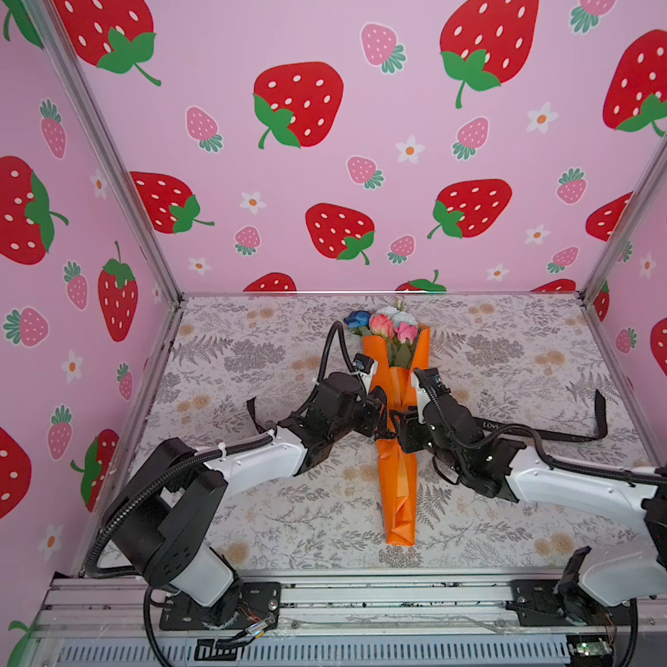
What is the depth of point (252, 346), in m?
1.13
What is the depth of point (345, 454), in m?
0.94
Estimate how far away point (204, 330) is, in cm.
116.6
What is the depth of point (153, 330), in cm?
121.1
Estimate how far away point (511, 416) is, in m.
1.00
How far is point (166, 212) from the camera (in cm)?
107.7
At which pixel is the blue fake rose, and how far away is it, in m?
(360, 317), 1.119 m
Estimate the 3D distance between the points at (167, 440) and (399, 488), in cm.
48.5
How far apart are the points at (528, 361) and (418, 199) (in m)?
0.49
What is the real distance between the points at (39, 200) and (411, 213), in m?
0.77
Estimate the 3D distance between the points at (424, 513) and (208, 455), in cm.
51.3
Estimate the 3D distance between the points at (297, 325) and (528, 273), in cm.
66.9
